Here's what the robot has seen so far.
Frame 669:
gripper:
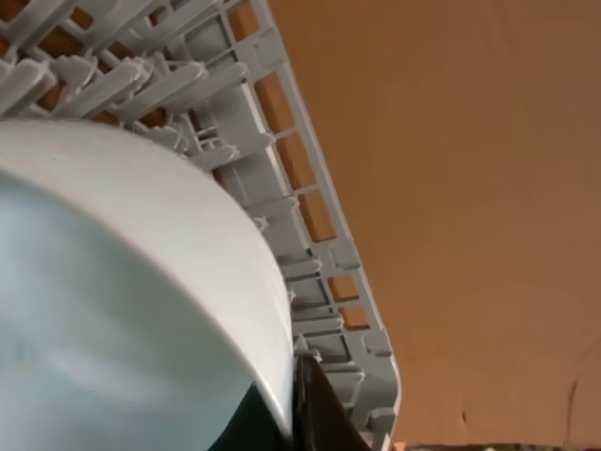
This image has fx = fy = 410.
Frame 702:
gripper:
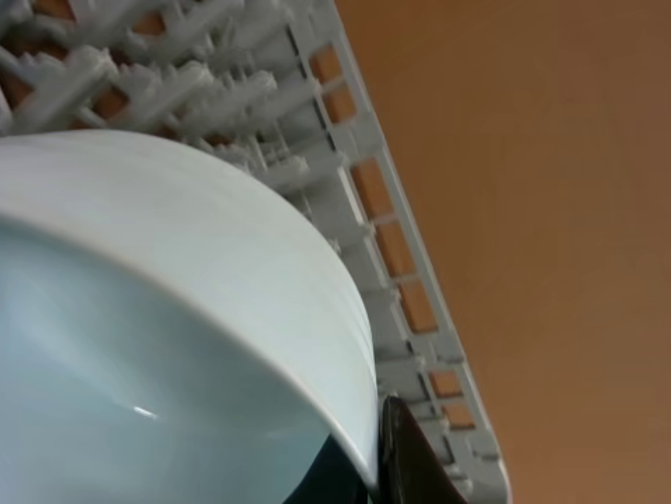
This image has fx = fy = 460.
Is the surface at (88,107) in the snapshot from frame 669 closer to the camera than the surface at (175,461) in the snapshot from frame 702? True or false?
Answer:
False
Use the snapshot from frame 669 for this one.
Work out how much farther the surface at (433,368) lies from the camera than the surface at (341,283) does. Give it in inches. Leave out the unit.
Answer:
5.6
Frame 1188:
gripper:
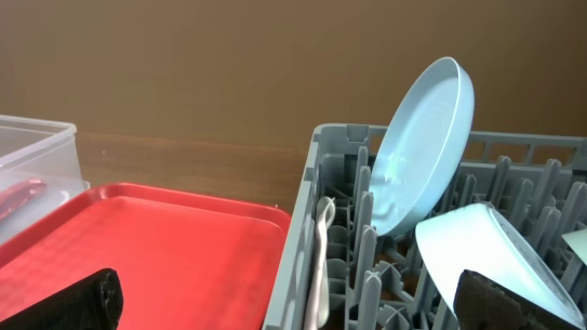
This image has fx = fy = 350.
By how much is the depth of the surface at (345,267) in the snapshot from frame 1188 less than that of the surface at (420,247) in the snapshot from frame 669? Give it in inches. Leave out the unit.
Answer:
5.5
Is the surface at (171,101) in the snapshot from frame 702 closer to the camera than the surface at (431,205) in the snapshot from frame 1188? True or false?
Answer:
True
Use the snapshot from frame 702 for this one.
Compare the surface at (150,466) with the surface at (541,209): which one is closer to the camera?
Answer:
surface at (150,466)
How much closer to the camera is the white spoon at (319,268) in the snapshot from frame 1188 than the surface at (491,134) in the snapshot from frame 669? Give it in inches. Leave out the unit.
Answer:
4.1
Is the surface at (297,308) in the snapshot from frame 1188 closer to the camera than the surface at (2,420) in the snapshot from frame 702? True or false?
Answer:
False
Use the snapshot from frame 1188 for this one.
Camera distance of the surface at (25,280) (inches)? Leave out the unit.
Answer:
13.5
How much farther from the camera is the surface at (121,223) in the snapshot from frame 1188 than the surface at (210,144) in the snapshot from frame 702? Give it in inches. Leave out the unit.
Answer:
3.7
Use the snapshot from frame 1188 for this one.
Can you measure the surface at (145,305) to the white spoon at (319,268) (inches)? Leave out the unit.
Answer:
6.4
